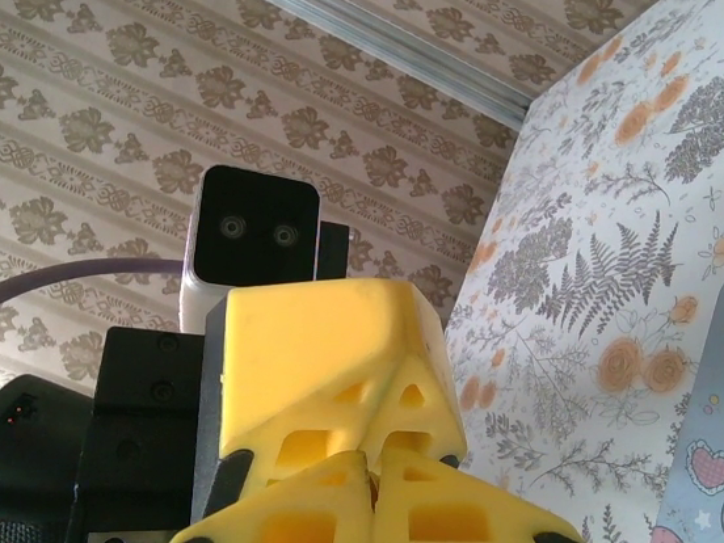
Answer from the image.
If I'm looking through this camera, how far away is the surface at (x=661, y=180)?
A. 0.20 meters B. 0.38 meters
B.
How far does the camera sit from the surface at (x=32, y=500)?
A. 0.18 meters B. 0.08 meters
A.
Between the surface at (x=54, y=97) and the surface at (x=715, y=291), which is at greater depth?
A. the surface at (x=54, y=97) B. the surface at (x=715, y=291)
A.
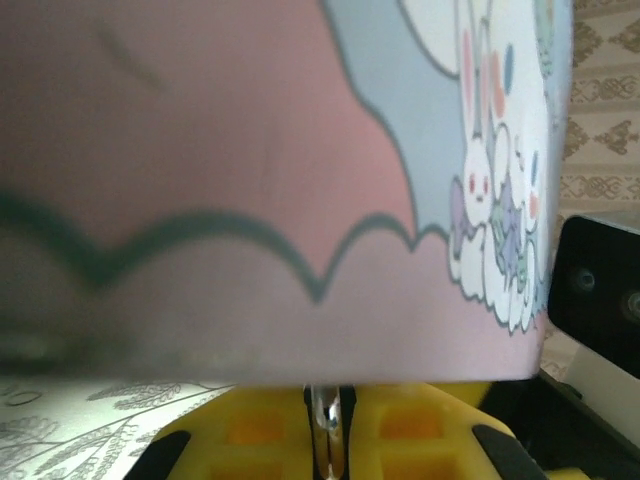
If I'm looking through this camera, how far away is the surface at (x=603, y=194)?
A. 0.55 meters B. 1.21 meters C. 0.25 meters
A.
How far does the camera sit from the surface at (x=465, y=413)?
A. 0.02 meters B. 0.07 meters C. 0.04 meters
B.
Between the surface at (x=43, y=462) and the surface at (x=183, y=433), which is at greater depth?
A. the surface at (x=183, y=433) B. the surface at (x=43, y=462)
B.
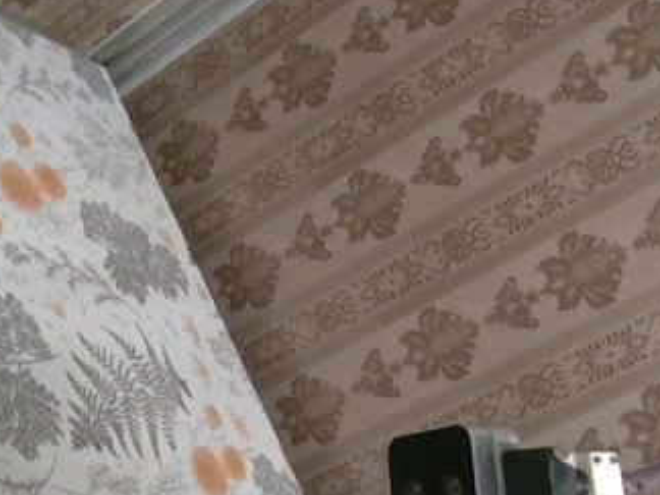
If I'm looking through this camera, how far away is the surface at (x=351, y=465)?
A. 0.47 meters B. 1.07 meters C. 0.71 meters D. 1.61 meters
C.
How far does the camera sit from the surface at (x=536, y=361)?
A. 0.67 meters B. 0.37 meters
A.
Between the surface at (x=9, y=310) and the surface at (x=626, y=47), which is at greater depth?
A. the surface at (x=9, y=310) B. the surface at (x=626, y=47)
B.
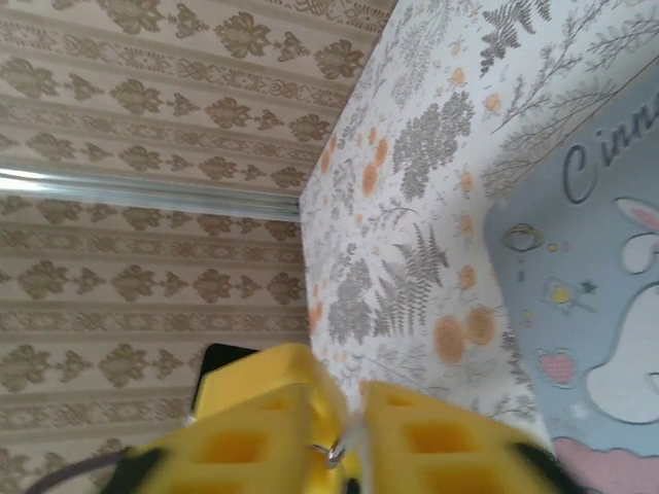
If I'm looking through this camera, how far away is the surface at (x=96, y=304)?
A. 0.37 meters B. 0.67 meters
B.
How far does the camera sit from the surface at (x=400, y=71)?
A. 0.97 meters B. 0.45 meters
B.
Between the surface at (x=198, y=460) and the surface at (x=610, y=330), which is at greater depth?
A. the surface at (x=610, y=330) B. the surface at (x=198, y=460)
A.
